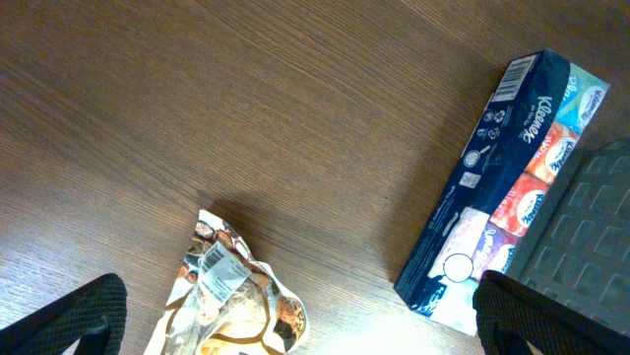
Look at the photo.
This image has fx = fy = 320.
Query: Camera distance of the crumpled snack bag at (x=237, y=306)?
Options: 19 centimeters | 39 centimeters | 55 centimeters | 27 centimeters
Result: 27 centimeters
Query: Kindly provide the distance between the crumpled snack bag at (x=237, y=306) and the blue tissue pack at (x=502, y=177).
Options: 26 centimeters | 15 centimeters | 9 centimeters
Result: 26 centimeters
Query: Which of the blue tissue pack at (x=502, y=177) and the point at (x=397, y=239) is at the front, depth-wise?
Options: the blue tissue pack at (x=502, y=177) | the point at (x=397, y=239)
Result: the blue tissue pack at (x=502, y=177)
Query: how far is it the point at (x=164, y=306) to the point at (x=397, y=239)
Options: 6 centimeters | 12 centimeters | 51 centimeters | 24 centimeters
Result: 24 centimeters
Query: I need to know: is the point at (x=507, y=83) nearer the camera than the point at (x=246, y=305) is?
Options: Yes | No
Result: No
Query: Depth check: is the point at (x=531, y=305) in front of the point at (x=424, y=41) from the camera's point of view?
Options: No | Yes
Result: Yes
